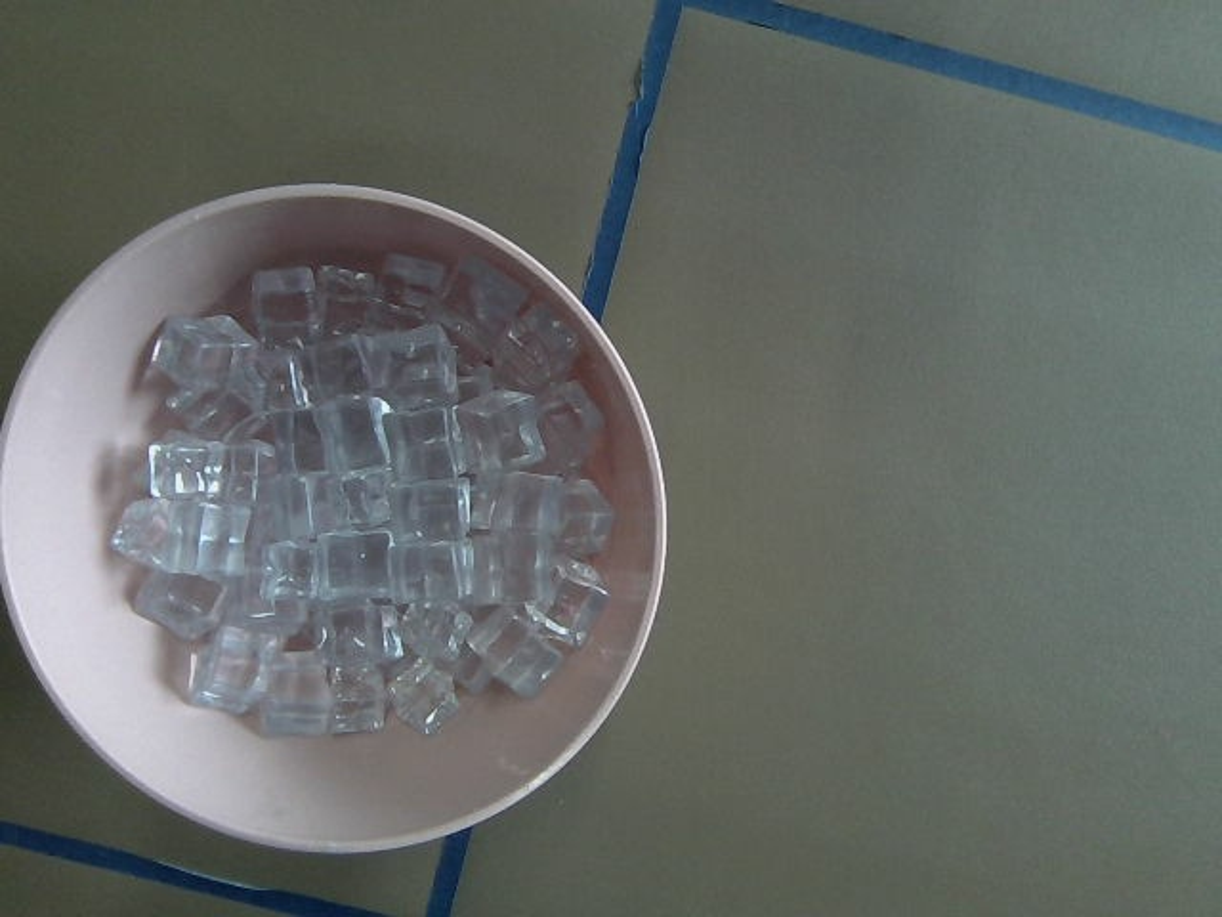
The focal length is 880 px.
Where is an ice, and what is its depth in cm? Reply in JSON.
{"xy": [176, 600], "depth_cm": 30.8}
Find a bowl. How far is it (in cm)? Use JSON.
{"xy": [396, 788], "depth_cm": 30.4}
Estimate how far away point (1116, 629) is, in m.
0.366
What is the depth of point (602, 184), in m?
0.350
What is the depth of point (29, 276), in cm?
35.4
